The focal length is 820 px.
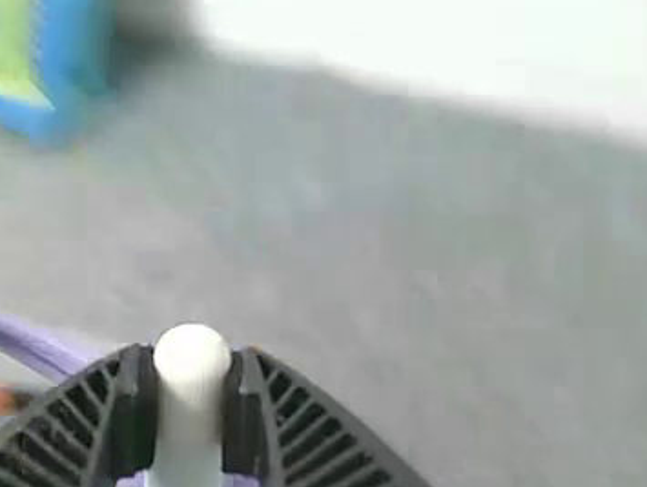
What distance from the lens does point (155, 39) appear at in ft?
2.114

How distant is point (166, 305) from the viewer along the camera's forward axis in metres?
0.447

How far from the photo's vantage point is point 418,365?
406 millimetres

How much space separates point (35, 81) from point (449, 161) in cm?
28.5

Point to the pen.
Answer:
[190,362]

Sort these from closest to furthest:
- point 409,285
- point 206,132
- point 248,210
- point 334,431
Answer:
point 334,431 → point 409,285 → point 248,210 → point 206,132

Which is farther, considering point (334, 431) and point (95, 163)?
point (95, 163)

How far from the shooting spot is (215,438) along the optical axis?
0.436 ft

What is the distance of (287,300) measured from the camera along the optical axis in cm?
44.3

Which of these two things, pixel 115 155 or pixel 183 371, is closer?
pixel 183 371

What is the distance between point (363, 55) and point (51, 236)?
0.242 metres

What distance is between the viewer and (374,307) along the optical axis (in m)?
0.434

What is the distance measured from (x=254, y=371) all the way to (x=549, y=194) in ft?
1.259

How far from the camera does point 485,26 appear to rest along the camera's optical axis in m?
0.507

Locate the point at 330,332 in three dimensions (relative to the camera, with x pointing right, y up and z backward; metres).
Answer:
(0.004, -0.046, -0.424)

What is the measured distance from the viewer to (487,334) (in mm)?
416

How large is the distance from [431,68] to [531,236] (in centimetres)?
14.8

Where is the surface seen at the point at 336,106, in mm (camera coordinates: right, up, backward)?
(9, 93, -559)
